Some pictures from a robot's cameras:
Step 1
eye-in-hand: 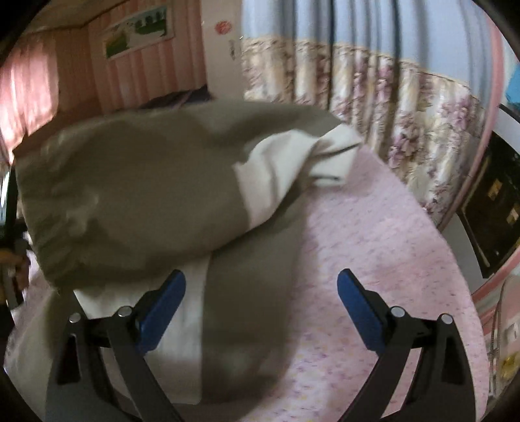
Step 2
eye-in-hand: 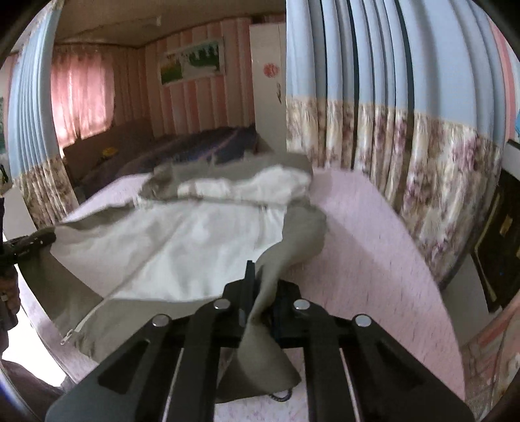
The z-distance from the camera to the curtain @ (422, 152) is 46.5 centimetres.
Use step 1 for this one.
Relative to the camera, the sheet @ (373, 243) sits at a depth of 18.6 centimetres.
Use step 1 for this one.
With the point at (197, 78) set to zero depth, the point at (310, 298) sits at -226.8 centimetres.
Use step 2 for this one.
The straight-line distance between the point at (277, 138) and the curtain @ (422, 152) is 234.4 centimetres.
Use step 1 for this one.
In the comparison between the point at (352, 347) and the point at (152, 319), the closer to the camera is the point at (152, 319).
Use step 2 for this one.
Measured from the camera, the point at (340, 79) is 47.4 centimetres away.
